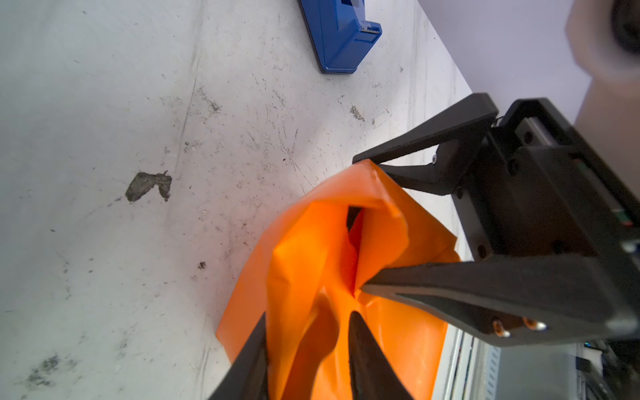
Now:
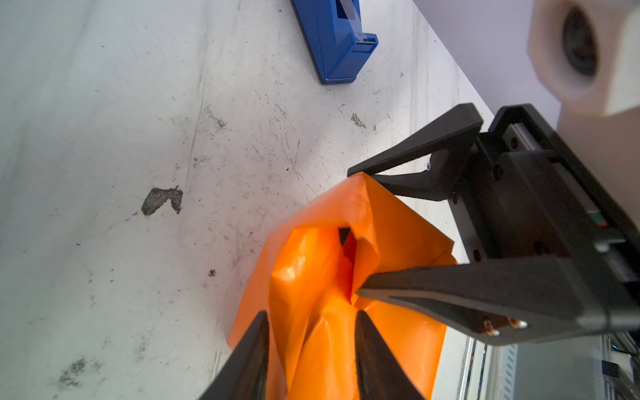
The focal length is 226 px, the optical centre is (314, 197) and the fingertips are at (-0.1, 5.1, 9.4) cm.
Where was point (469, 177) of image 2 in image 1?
[476, 172]
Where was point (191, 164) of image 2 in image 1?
[182, 149]
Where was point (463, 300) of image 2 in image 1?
[480, 299]
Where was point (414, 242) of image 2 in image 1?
[418, 236]
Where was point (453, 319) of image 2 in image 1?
[460, 318]
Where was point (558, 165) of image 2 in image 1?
[579, 161]
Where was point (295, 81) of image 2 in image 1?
[294, 68]
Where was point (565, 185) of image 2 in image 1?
[588, 182]
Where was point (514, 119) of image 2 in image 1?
[529, 112]
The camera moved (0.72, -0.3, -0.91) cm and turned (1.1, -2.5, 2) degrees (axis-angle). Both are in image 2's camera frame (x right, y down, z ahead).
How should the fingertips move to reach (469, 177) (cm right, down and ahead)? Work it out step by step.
In image 1: (476, 172)
Lens distortion: small
Without the rotation = (476, 172) rotated by (-1.1, 2.5, -2) degrees = (490, 170)
Shift in x = 490 - 469 = 21 px
Pixels from centre = 490 - 314 = 176 px
Depth = (focal length × move right - pixels from centre × move ahead) / shift = (226 × 0.72 - 176 × (-0.91)) / 21 = (162.72 - (-160.16)) / 21 = 322.88 / 21 = 15.4 cm
Right of the camera = (x - centre x) × depth / focal length = (469 - 314) × 15.4 / 226 = 10.6 cm
Down from the camera = (y - centre y) × depth / focal length = (177 - 197) × 15.4 / 226 = -1.4 cm
Offset = (right, down, depth) - fingertips = (10.6, -1.4, 15.4) - (-0.1, 5.1, 9.4) = (10.7, -6.5, 6.0) cm
Between the fingers? no
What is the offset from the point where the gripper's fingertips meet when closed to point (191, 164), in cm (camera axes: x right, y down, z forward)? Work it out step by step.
In image 1: (182, 149)
Lens distortion: small
Without the rotation = (182, 149) rotated by (-1.1, 2.5, -2) degrees = (194, 159)
Shift in y = 159 - 164 = -5 px, too small to triangulate
Depth ≈ 21.1 cm
Right of the camera ≈ -11.5 cm
Down from the camera ≈ -2.8 cm
Offset = (right, down, depth) - fingertips = (-11.5, -2.8, 21.1) - (-0.1, 5.1, 9.4) = (-11.4, -7.9, 11.7) cm
Between the fingers? no
